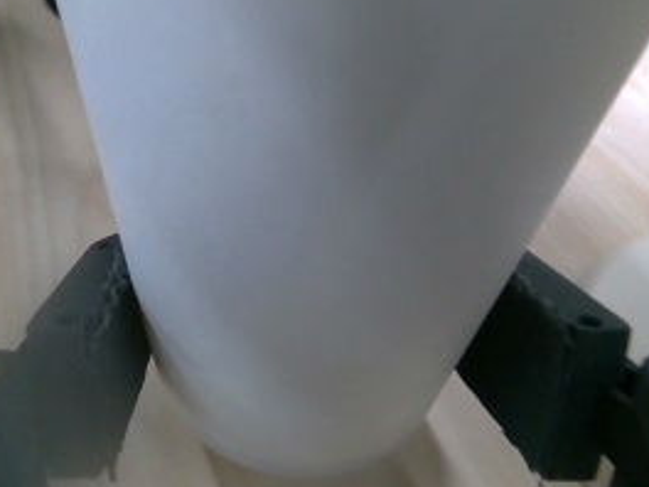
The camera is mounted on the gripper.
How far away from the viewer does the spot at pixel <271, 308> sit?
60 mm
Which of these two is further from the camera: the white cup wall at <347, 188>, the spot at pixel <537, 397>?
the spot at pixel <537, 397>
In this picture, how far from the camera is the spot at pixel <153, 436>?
119 mm
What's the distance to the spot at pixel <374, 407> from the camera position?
78 mm
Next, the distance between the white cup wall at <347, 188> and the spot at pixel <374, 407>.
41 mm
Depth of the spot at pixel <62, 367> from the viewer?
64 mm
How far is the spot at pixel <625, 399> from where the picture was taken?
73 mm
